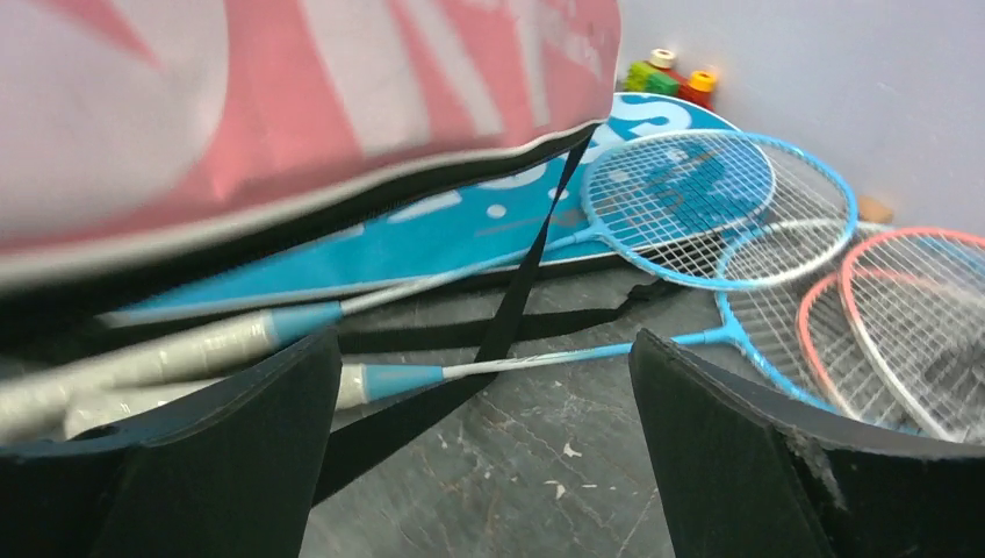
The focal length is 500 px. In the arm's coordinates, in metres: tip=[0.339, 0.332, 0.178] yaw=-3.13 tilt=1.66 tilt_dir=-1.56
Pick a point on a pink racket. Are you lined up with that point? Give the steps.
Pink racket: at (911, 279)
Spot straight below the gripper: (468, 529)
Gap right in the image ≈ 0.308 m
Gap up in the image ≈ 0.153 m
Image right, in the arm's axes = (cos(yaw), sin(yaw)) = (cos(-3.13), sin(-3.13)) = (-1.000, -0.012)
Image up, in the arm's axes = (-sin(yaw), cos(yaw)) = (0.012, -1.000)
Move = gap right × image right + gap up × image up = 0.308 × (-1.000, -0.012) + 0.153 × (0.012, -1.000) = (-0.306, -0.157) m
Goal = tip + move = (0.339, 0.332) + (-0.306, -0.157) = (0.033, 0.175) m
Length of the move = √((-0.306)² + (-0.157)²) = 0.344 m
Lined up (within 0.02 m)? 0.344 ≥ 0.02, so no
